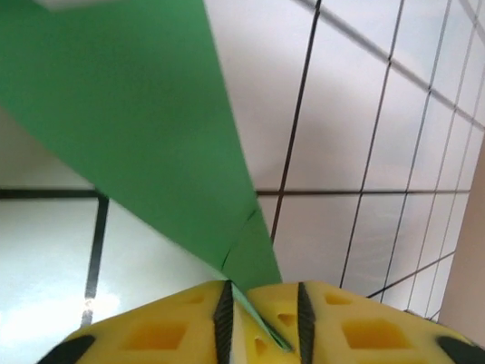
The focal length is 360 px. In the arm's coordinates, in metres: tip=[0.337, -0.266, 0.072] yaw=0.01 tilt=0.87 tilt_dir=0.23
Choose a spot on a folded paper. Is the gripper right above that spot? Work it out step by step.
Folded paper: at (127, 101)
Going straight down, the gripper lands at: (134, 224)
Gap right in the picture ≈ 0.001 m
Gap up in the picture ≈ 0.046 m
Picture right, in the arm's axes = (cos(yaw), sin(yaw)) = (cos(0.01), sin(0.01)) = (1.000, 0.010)
Picture up, in the arm's axes = (-sin(yaw), cos(yaw)) = (-0.010, 1.000)
Move = gap right × picture right + gap up × picture up = 0.001 × (1.000, 0.010) + 0.046 × (-0.010, 1.000) = (0.001, 0.046) m
New position = tip + move = (0.337, -0.266) + (0.001, 0.046) = (0.338, -0.220) m
Length of the move = √(0.001² + 0.046²) = 0.046 m
Lined up (within 0.02 m)? 0.046 ≥ 0.02, so no
